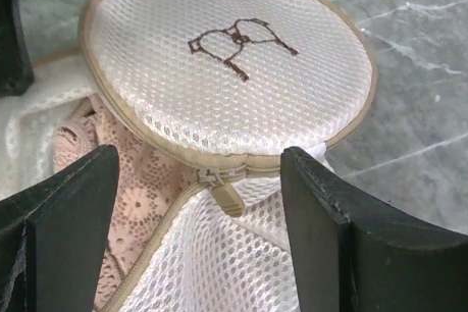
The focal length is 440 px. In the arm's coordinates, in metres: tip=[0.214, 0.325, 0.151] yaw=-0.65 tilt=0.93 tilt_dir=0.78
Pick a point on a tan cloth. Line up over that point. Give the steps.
Tan cloth: at (155, 177)
Where the gripper would land: (187, 149)
Offset right in the image: about -0.011 m
Offset up in the image: about -0.015 m
Image right, in the arm's axes = (cos(yaw), sin(yaw)) = (cos(-0.65), sin(-0.65)) = (0.796, -0.605)
Image up, in the arm's axes = (-sin(yaw), cos(yaw)) = (0.605, 0.796)
Move = offset right * image right + offset up * image up = -0.011 * (0.796, -0.605) + (-0.015) * (0.605, 0.796) = (-0.018, -0.005) m
New position = tip + move = (0.214, 0.325) + (-0.018, -0.005) = (0.196, 0.320) m
Length of the move = sqrt((-0.018)^2 + (-0.005)^2) = 0.019 m
Lined up to begin with (within 0.02 m)? 0.019 < 0.02, so yes
